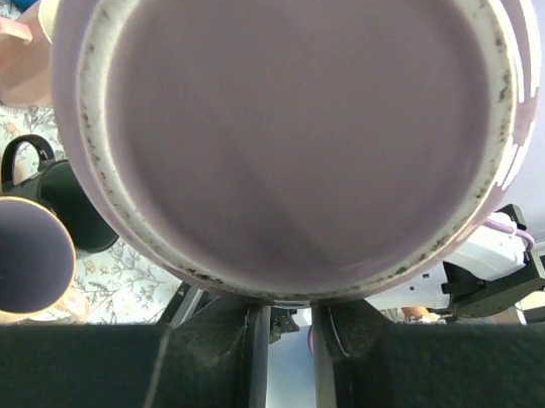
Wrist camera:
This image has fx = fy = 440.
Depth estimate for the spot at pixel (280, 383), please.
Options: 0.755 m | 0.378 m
0.755 m
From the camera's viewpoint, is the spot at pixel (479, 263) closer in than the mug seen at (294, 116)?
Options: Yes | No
No
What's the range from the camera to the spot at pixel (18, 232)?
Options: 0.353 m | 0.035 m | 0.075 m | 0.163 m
0.353 m
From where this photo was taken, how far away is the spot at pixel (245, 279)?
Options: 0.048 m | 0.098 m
0.098 m
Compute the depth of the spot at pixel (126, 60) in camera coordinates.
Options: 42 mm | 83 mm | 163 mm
83 mm
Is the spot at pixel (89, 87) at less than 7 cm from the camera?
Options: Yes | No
No
